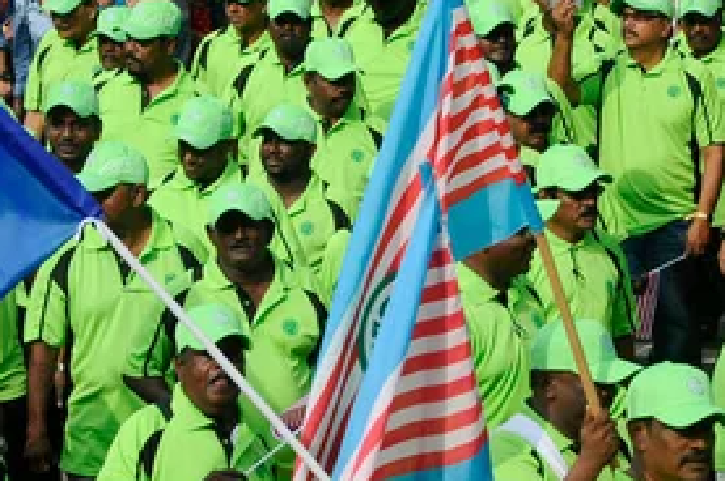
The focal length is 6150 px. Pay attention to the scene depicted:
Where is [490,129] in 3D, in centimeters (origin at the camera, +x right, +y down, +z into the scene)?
(36, -31, 1704)

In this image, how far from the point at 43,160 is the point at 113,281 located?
4228 millimetres

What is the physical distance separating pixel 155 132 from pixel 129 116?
33cm

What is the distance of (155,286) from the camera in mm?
15898

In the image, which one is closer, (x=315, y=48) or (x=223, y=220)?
(x=223, y=220)

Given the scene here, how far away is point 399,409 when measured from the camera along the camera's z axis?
14.3m

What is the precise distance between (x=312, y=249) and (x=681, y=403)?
22.9 feet

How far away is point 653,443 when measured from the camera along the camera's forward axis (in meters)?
15.5

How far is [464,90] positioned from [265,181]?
19.9ft

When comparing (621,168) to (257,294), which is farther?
(621,168)

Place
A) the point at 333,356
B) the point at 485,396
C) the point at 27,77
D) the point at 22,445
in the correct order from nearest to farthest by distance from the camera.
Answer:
the point at 333,356, the point at 485,396, the point at 22,445, the point at 27,77

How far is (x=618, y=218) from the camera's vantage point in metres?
25.9

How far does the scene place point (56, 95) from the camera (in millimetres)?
23366

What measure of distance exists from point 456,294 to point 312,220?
25.3 feet

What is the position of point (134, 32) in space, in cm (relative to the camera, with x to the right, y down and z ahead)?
(-94, -86, 2550)

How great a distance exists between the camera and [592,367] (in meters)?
16.6

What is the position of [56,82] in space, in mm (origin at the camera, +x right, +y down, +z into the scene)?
(-1371, -709, 27509)

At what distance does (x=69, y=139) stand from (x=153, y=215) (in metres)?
2.07

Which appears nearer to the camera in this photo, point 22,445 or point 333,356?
point 333,356

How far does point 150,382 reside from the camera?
788 inches

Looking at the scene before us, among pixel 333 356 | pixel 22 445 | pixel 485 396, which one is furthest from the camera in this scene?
pixel 22 445

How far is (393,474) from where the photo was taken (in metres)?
14.2

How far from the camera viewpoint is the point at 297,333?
1947 centimetres
